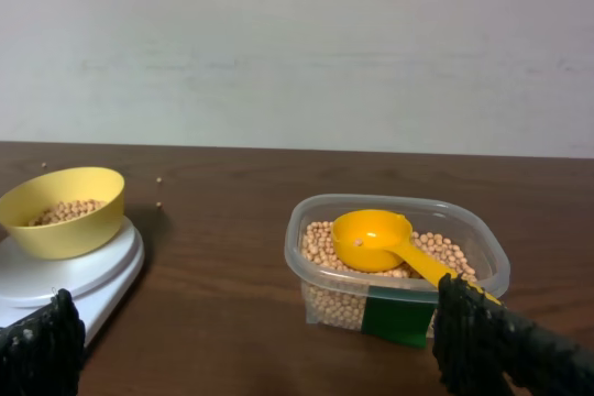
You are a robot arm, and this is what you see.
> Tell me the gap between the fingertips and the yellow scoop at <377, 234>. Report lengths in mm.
242 millimeters
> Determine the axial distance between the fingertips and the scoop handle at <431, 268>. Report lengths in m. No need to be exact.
0.13 meters
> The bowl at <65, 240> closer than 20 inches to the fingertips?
yes
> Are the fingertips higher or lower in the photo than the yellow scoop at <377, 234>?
lower
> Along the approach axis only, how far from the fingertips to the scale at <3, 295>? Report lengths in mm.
158 millimeters
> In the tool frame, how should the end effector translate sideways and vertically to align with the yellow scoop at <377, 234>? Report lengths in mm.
right: 111 millimeters / down: 88 millimeters
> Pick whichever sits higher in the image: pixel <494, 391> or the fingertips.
the fingertips
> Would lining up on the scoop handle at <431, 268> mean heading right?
yes
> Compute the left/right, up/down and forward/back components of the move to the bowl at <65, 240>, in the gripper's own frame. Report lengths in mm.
left: 157 millimeters / down: 89 millimeters / forward: 187 millimeters
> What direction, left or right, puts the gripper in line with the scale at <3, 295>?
left
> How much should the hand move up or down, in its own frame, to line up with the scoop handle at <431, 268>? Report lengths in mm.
down: 74 millimeters
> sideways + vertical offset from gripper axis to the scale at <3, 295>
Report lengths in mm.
left: 203 millimeters / down: 125 millimeters
